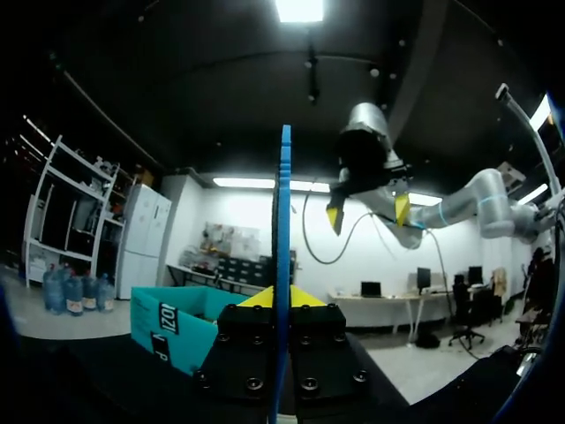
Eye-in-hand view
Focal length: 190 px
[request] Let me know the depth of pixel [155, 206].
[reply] About 8.9 feet.
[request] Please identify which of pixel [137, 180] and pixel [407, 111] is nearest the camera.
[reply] Pixel [407, 111], by the look of it.
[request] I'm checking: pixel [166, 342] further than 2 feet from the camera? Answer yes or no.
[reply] No.
